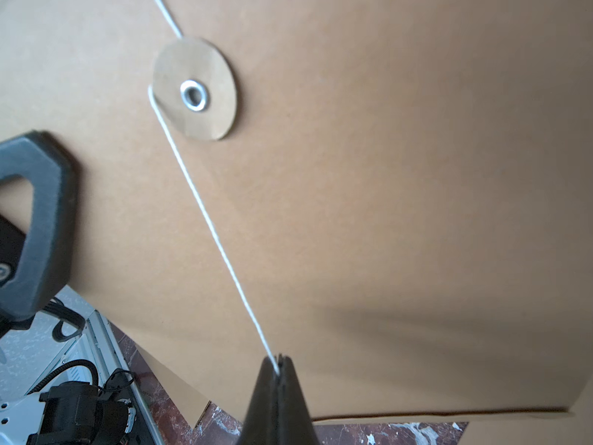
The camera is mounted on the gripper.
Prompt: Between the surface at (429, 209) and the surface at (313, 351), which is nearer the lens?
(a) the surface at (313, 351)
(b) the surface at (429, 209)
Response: b

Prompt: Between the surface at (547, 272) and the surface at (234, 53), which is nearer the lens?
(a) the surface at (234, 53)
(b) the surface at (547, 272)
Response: a

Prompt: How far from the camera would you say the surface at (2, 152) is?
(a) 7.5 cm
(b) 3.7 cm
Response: a

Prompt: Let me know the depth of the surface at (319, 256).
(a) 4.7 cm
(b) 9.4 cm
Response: b

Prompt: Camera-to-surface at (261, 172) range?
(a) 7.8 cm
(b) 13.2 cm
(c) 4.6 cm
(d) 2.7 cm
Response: a

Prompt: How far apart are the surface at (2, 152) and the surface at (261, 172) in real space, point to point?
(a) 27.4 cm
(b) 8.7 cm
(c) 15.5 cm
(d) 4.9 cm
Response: b

